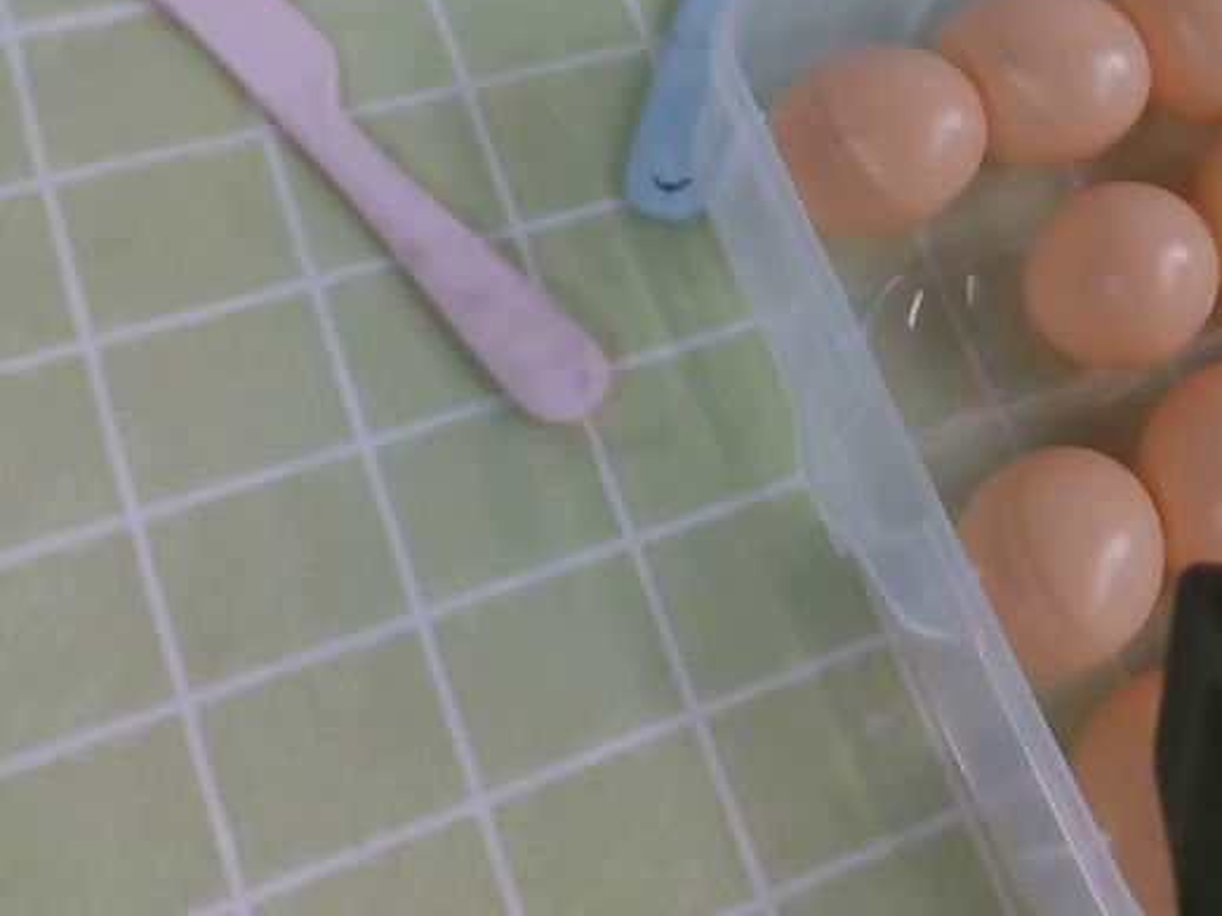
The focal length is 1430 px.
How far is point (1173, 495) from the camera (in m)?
0.311
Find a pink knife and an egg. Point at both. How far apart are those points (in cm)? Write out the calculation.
Pink knife: at (269, 45), depth ≈ 34.4 cm
Egg: at (877, 133), depth ≈ 31.4 cm
Offset in the image plane ≈ 14.5 cm
Depth offset = 34.4 - 31.4 = 3.0 cm
Total distance = sqrt(offset in the image plane^2 + depth offset^2) = sqrt(14.5^2 + 3.0^2) = 14.8 cm
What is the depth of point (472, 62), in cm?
35.5
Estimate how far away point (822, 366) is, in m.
0.295
